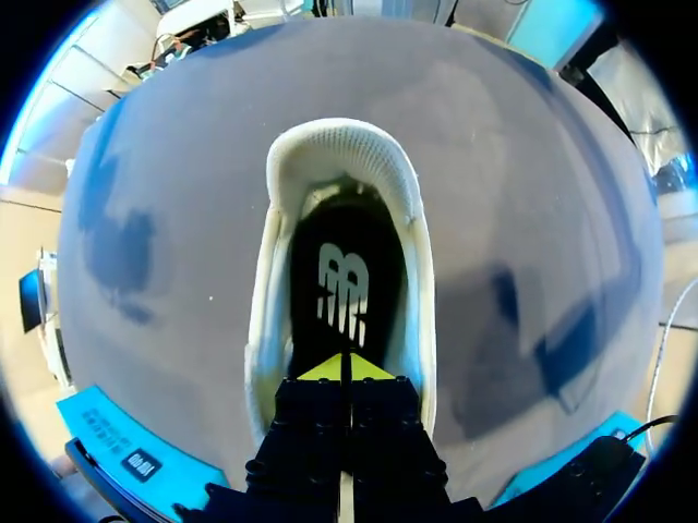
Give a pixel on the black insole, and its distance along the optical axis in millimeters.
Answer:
(340, 288), 125 millimeters

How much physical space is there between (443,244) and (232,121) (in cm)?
23.4

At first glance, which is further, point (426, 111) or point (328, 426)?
point (426, 111)

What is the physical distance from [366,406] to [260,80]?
0.983 ft

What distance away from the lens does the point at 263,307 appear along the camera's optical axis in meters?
0.092

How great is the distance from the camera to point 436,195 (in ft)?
0.550

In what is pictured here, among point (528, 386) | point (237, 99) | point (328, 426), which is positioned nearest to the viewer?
point (328, 426)

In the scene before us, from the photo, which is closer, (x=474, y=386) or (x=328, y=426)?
(x=328, y=426)

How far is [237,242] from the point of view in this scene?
6.97 inches

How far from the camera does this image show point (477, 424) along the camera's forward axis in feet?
0.528

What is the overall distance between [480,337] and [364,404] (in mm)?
142

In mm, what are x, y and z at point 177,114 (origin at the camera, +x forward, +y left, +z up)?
(189, 223, 199)

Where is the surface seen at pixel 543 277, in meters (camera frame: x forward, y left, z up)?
(0.160, -0.185, -0.010)

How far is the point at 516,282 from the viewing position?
162mm

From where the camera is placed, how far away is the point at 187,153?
0.184 m

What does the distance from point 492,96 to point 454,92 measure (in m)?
0.052

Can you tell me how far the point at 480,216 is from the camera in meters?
0.165

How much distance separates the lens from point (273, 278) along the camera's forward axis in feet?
0.306
